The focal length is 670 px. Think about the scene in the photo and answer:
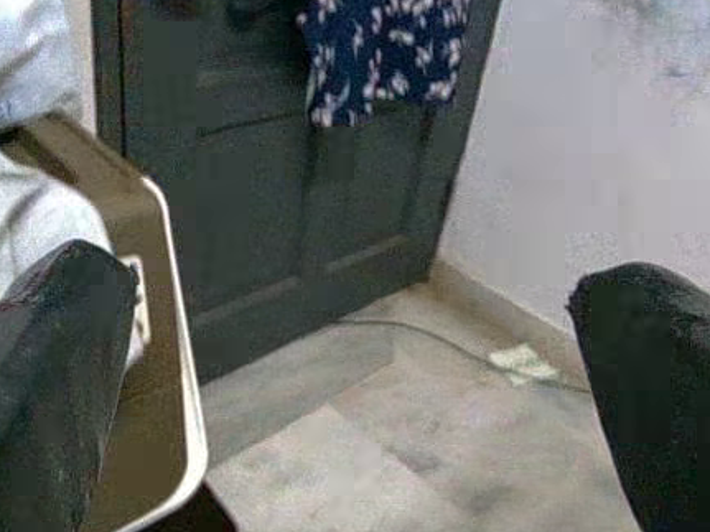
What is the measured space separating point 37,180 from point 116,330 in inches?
10.29

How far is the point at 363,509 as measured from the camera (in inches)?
39.16

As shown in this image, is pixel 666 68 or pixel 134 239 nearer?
pixel 134 239

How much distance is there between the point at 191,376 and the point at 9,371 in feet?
1.096

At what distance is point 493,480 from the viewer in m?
1.076

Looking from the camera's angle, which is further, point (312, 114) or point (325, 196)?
point (325, 196)

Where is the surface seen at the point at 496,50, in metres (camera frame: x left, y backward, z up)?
(-0.259, -1.250, 0.400)

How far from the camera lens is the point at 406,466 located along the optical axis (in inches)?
42.18

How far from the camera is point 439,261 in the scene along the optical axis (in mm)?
1449

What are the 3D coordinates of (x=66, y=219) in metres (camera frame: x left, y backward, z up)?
(0.138, -0.307, 0.022)

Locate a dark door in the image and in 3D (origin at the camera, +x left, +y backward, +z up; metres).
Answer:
(267,111), at (0.130, -0.965, 0.227)

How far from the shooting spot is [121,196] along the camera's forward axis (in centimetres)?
34.9

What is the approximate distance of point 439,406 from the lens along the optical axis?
1.192 meters

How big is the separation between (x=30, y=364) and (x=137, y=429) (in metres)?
0.318

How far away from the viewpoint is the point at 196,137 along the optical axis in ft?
2.945

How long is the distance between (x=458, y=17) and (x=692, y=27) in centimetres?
34.8

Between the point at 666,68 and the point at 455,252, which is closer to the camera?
the point at 666,68

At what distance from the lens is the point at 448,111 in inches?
50.01
